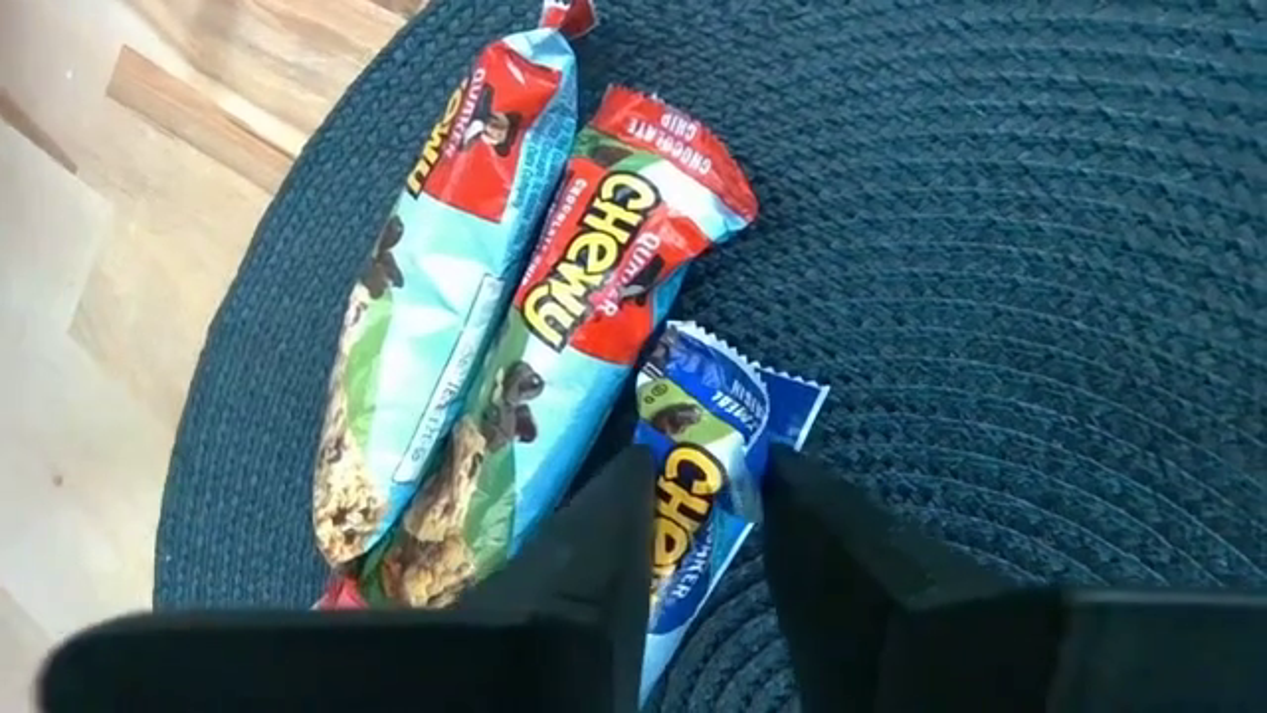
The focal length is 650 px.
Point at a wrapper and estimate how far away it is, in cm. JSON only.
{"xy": [428, 298], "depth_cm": 12.7}
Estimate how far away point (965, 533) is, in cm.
11.5
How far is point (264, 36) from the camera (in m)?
0.174
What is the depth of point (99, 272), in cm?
19.6
